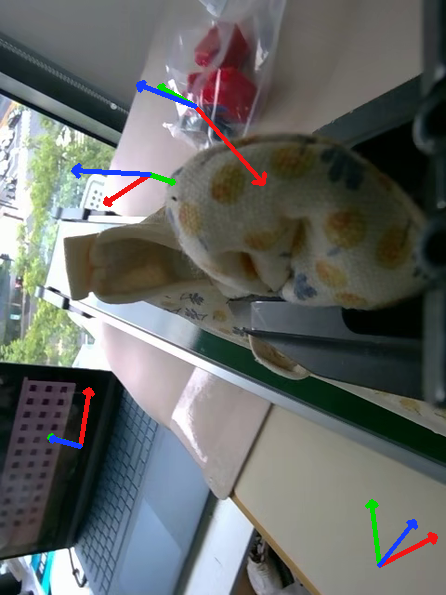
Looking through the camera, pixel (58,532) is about 55 centimetres away.
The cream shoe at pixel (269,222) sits 6 centimetres from the camera.
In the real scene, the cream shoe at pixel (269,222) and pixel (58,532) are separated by 67 centimetres, point to point.
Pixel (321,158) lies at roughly 6 centimetres from the camera.
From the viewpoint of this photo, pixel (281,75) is 30 centimetres away.
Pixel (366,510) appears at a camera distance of 21 centimetres.
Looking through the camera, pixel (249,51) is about 32 centimetres away.
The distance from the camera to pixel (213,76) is 31 centimetres.
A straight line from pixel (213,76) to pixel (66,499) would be 60 centimetres long.
